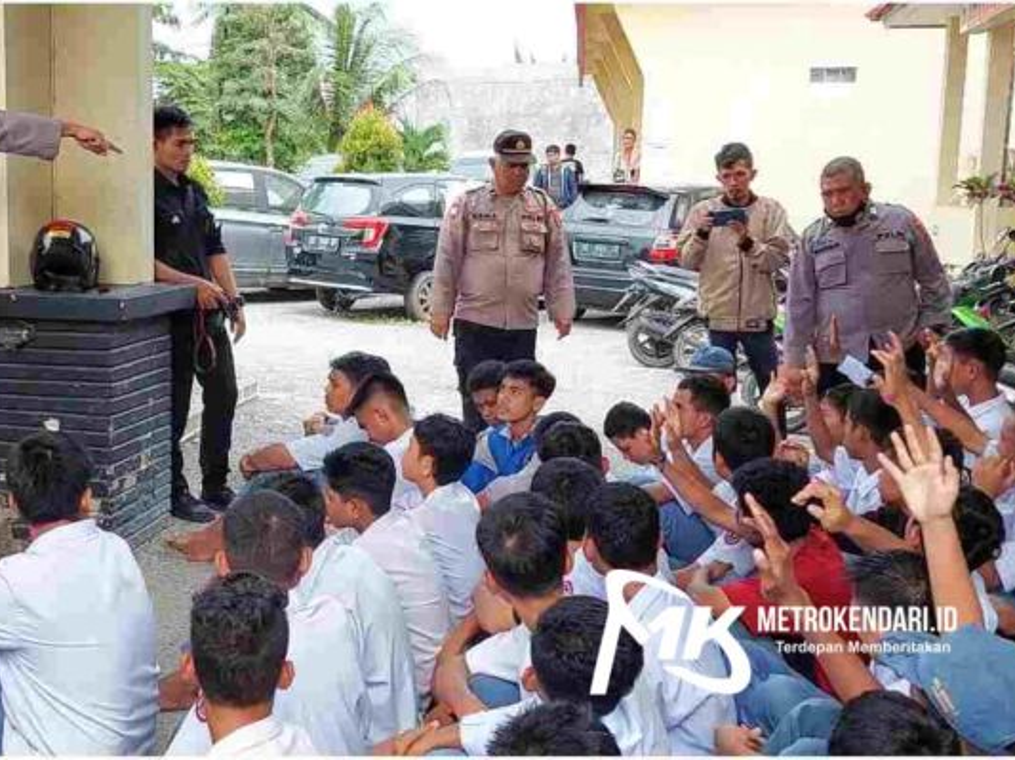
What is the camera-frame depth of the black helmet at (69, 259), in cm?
491.8
